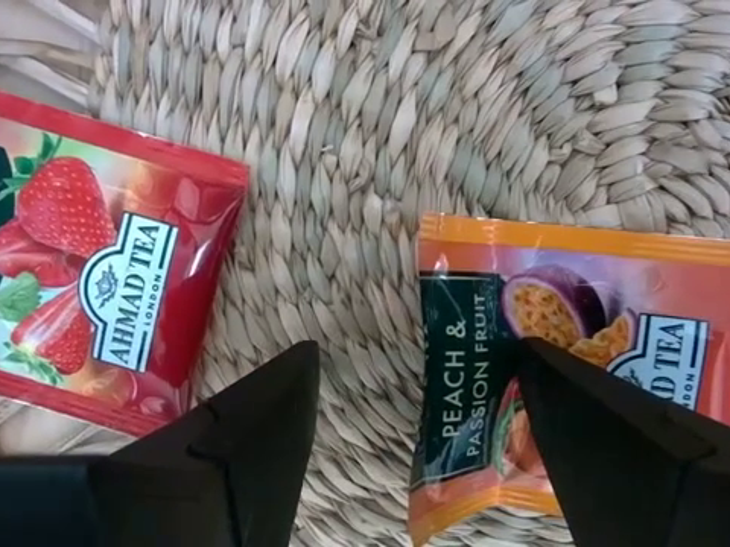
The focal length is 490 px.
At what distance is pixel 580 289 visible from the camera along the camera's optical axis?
10.4cm

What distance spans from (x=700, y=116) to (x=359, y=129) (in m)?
0.07

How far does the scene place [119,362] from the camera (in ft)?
0.36

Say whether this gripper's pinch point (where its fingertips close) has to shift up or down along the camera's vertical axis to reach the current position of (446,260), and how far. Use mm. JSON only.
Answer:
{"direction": "up", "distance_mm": 23}

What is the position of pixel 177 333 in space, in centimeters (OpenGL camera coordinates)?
(-4.1, -1.3, -10.8)

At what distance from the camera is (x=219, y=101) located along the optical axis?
105mm

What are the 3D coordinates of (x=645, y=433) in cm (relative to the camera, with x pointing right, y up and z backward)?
(3.7, -2.1, -6.3)

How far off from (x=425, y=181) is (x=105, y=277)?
7.1cm

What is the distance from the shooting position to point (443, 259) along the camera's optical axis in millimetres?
104

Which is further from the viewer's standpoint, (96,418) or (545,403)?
(96,418)

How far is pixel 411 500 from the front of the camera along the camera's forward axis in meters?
0.11

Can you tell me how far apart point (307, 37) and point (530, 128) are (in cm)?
4.9

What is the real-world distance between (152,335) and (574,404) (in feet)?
0.28

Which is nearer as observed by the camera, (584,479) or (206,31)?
(584,479)

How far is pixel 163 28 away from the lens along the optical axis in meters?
0.10

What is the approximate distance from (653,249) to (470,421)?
53mm

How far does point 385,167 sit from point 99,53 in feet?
0.21

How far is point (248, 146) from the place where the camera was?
105mm

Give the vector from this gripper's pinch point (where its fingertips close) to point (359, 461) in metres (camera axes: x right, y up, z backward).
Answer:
(-0.014, -0.023, -0.004)

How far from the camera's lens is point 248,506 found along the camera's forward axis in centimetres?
6.6

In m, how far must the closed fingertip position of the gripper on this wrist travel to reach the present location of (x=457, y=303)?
0.02

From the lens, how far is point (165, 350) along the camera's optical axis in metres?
0.11

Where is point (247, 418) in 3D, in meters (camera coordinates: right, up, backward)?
(-0.017, -0.021, -0.070)

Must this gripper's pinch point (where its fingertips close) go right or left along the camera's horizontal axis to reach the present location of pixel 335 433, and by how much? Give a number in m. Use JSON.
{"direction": "left", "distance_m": 0.020}
